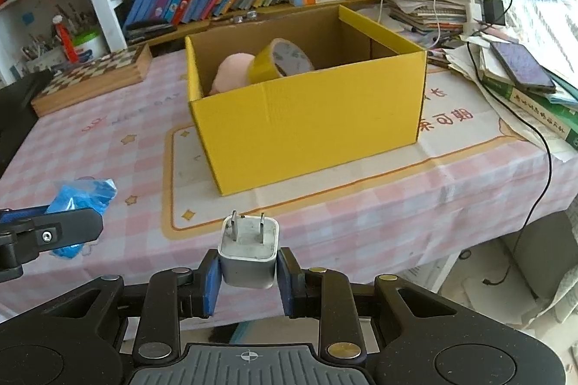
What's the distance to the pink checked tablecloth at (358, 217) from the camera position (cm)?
30.3 cm

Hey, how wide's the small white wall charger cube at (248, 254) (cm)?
2.3 cm

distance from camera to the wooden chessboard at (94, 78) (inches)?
24.1 in

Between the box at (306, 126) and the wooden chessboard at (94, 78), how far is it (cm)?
52.2 cm

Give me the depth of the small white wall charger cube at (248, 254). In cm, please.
12.2 cm

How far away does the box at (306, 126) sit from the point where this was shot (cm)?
30.3 cm

